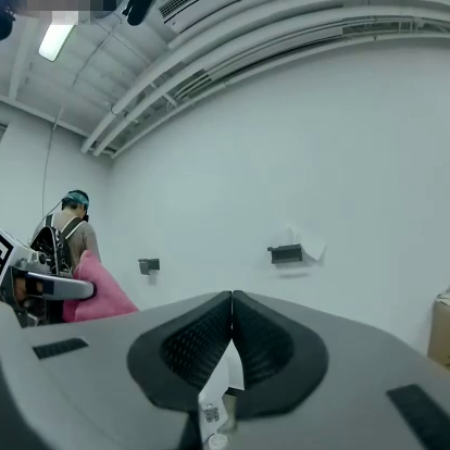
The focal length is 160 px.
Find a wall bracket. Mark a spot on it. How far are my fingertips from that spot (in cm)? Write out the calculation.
Where the fingertips would meet: pixel (224, 290), depth ≈ 10.7 cm
Wall bracket: pixel (287, 254), depth ≈ 83.5 cm
Ahead = object depth - fingertip depth = 83.5 - 10.7 = 72.8 cm
Right of the fingertips ≈ 28.7 cm
Down from the fingertips ≈ 16.9 cm
Total distance = sqrt(ahead^2 + right^2 + down^2) = sqrt(72.8^2 + 28.7^2 + 16.9^2) = 80.1 cm
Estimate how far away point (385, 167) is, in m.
0.666
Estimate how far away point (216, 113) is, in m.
1.229
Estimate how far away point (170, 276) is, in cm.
120.0
